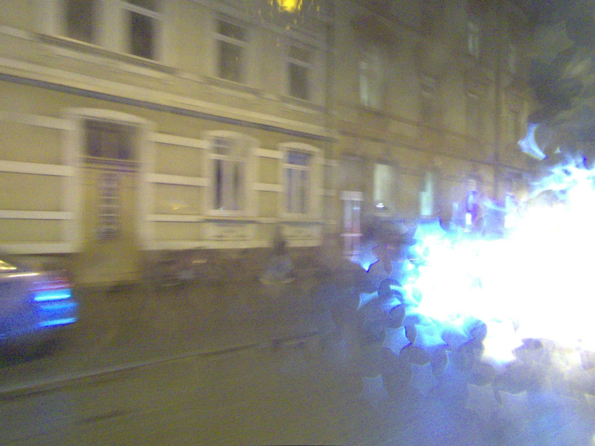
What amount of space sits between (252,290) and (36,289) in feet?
15.9

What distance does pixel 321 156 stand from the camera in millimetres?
12052

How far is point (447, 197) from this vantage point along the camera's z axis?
1610cm

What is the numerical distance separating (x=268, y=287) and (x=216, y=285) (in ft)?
4.41

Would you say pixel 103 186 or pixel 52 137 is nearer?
pixel 52 137

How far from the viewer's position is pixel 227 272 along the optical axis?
33.2 ft

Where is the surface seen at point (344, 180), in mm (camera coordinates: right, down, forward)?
(1825, -1566, 14170)

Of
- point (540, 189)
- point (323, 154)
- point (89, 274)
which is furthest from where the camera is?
point (540, 189)

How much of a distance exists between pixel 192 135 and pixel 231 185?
2182 mm

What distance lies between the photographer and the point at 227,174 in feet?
34.3

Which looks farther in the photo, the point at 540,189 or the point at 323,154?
the point at 540,189

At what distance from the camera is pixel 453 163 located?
16.3m

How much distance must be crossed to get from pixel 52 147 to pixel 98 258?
2.52 meters

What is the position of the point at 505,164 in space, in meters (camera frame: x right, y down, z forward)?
(10.67, -2.85, 18.63)

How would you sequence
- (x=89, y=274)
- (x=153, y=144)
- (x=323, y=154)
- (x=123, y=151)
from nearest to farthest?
(x=89, y=274) → (x=153, y=144) → (x=123, y=151) → (x=323, y=154)

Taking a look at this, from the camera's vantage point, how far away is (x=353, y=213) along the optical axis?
523 inches

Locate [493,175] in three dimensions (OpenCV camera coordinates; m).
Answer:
(9.83, -2.27, 18.20)

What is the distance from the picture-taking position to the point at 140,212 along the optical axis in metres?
8.89

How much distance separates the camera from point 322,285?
29.7ft

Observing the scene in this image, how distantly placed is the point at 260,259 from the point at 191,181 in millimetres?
2843

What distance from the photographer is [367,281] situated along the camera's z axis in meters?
8.34

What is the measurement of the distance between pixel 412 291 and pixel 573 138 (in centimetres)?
2051
